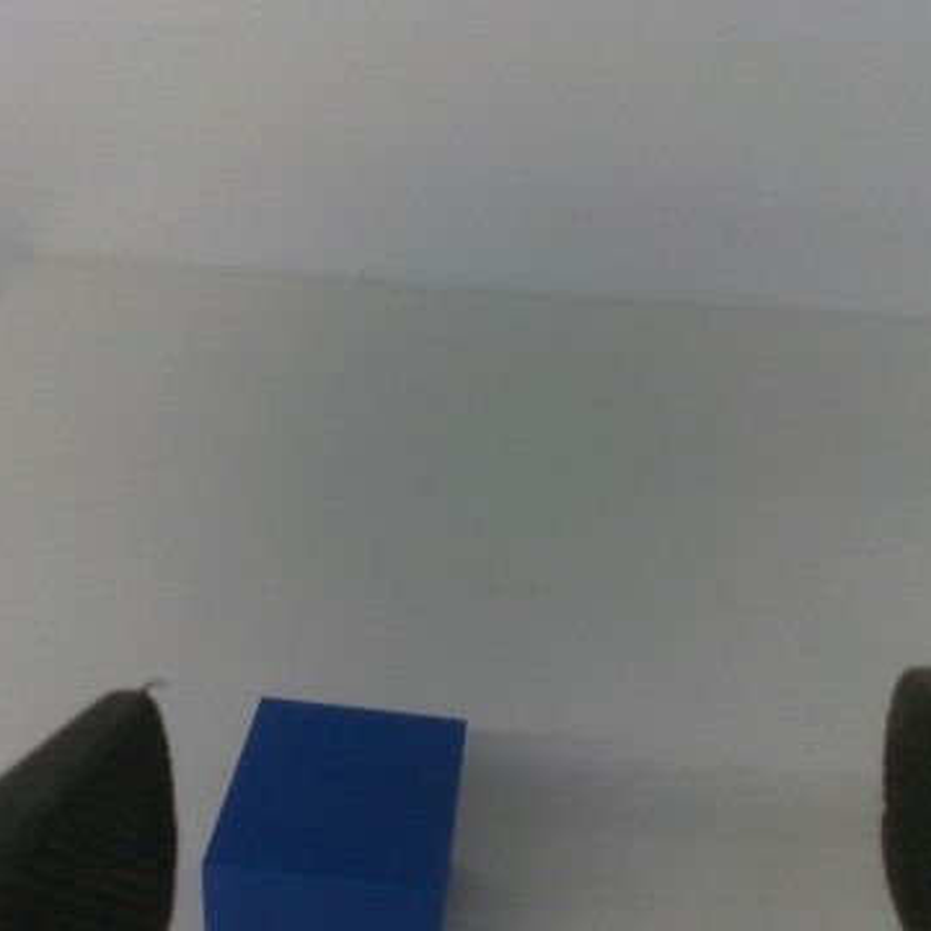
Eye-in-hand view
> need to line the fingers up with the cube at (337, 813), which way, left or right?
Left
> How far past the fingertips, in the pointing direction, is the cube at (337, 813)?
0.112 m
